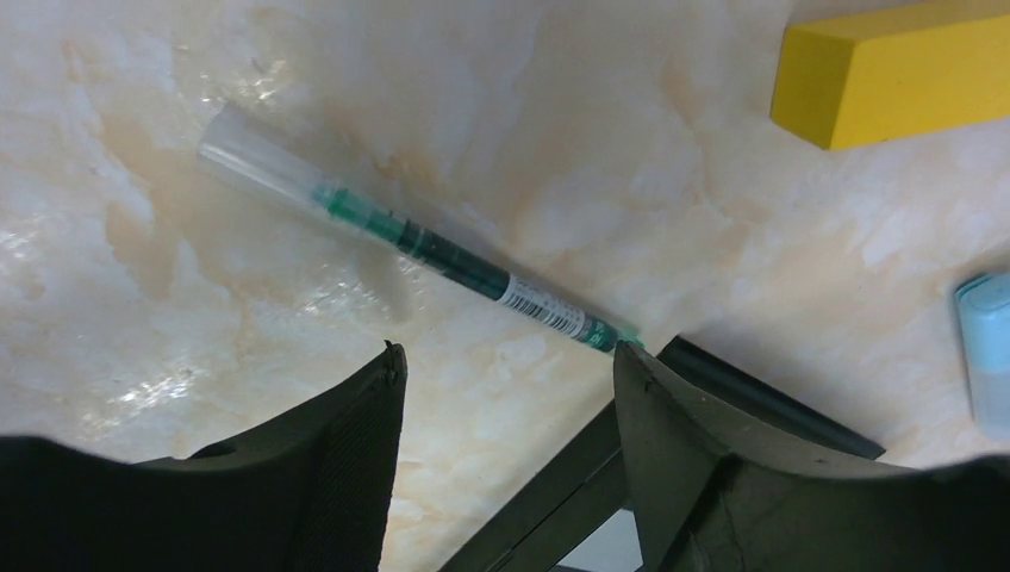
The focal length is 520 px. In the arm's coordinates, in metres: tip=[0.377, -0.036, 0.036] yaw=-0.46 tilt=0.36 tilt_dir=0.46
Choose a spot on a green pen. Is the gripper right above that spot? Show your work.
Green pen: at (247, 160)
Spot straight below the gripper: (499, 312)
Error right in the image ≈ -0.062 m
Error up in the image ≈ 0.054 m
Image right, in the arm's axes = (cos(yaw), sin(yaw)) = (cos(-0.46), sin(-0.46)) = (0.896, -0.444)
Image up, in the arm's axes = (-sin(yaw), cos(yaw)) = (0.444, 0.896)
Move = error right · image right + error up · image up = -0.062 · (0.896, -0.444) + 0.054 · (0.444, 0.896) = (-0.032, 0.076) m
New position = tip + move = (0.377, -0.036) + (-0.032, 0.076) = (0.345, 0.040) m
Distance to move = √((-0.032)² + 0.076²) = 0.082 m
Lined up (within 0.02 m)? 0.082 ≥ 0.02, so no
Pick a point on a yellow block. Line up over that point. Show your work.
Yellow block: at (892, 74)
Spot straight below the gripper: (499, 312)
Error right in the image ≈ 0.086 m
Error up in the image ≈ 0.075 m
Image right, in the arm's axes = (cos(yaw), sin(yaw)) = (cos(-0.46), sin(-0.46)) = (0.896, -0.444)
Image up, in the arm's axes = (-sin(yaw), cos(yaw)) = (0.444, 0.896)
Move = error right · image right + error up · image up = 0.086 · (0.896, -0.444) + 0.075 · (0.444, 0.896) = (0.110, 0.029) m
New position = tip + move = (0.377, -0.036) + (0.110, 0.029) = (0.487, -0.007) m
Distance to move = √(0.110² + 0.029²) = 0.114 m
Already lined up (within 0.02 m)? 0.114 ≥ 0.02, so no
